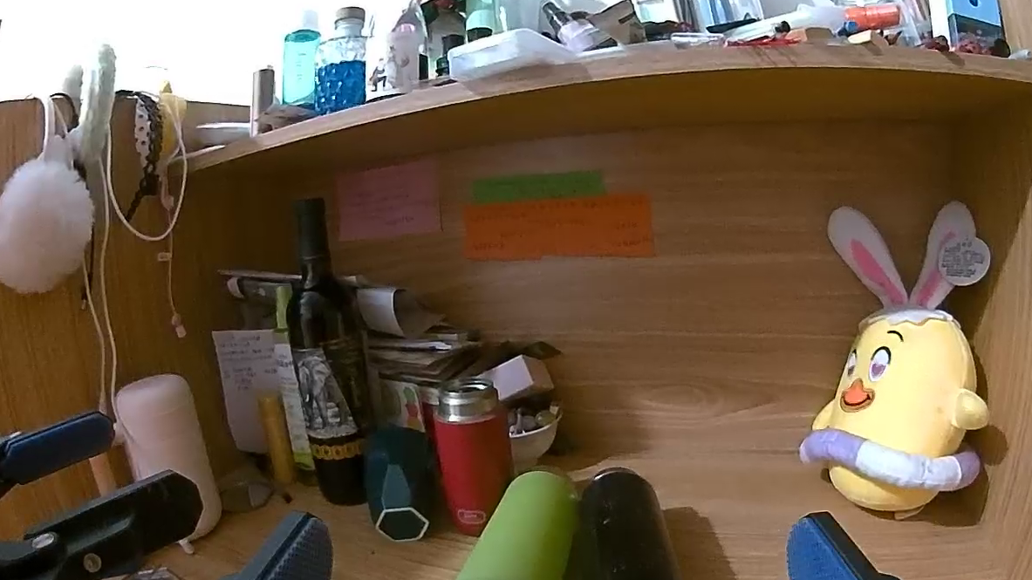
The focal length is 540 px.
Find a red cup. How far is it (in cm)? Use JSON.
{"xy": [471, 456], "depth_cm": 41.7}
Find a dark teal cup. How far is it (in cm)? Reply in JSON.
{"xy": [401, 482], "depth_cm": 43.2}
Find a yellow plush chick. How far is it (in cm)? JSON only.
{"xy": [901, 426], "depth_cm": 35.4}
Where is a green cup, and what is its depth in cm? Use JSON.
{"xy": [517, 569], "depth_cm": 30.1}
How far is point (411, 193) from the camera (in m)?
0.593
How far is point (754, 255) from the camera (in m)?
0.504
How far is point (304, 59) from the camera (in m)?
0.463
